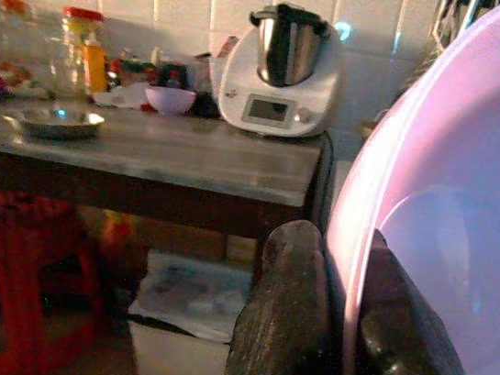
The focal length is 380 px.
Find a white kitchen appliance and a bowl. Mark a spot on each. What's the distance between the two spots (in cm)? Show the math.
White kitchen appliance: at (292, 109), depth ~ 90.1 cm
Bowl: at (170, 101), depth ~ 101.4 cm
Difference in the image plane ~ 33.4 cm
Depth difference = 101.4 - 90.1 = 11.3 cm
Straight-line distance = sqrt(difference in the image plane**2 + depth difference**2) = sqrt(33.4**2 + 11.3**2) = 35.3 cm
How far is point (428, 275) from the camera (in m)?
0.13
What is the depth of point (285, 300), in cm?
6.3
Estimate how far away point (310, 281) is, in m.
0.07
